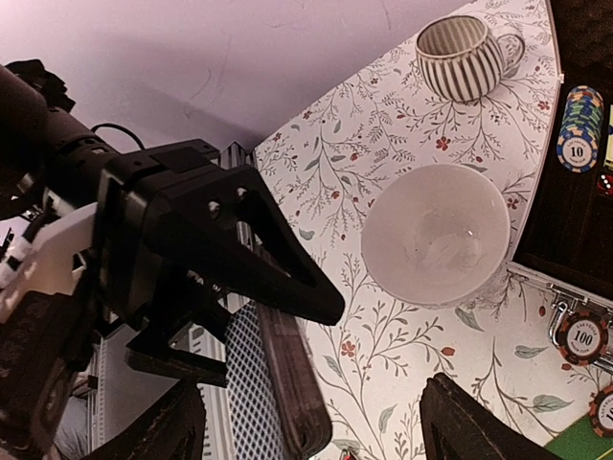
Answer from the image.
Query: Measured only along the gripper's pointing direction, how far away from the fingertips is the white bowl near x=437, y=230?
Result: Looks like 18.2 cm.
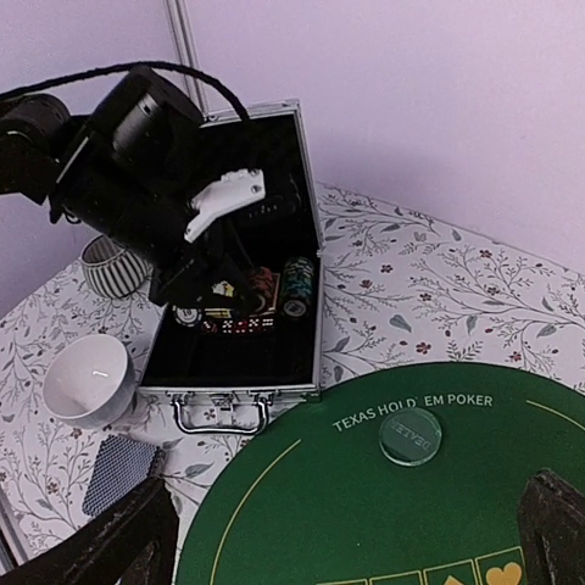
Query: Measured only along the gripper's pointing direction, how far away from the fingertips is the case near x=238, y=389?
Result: Looks like 26.2 cm.
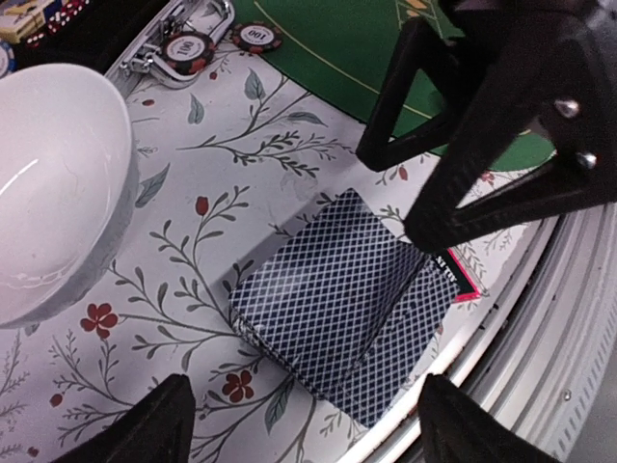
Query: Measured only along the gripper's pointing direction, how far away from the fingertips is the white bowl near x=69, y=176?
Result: Looks like 8.2 cm.
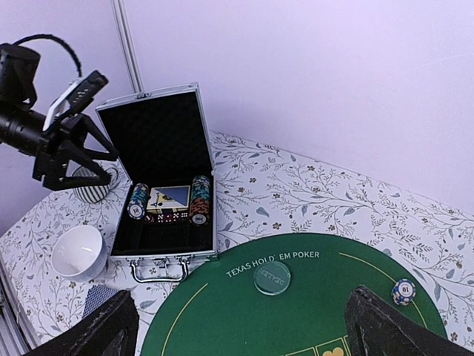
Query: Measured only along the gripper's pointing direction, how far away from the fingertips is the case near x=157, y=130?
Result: Looks like 41.0 cm.
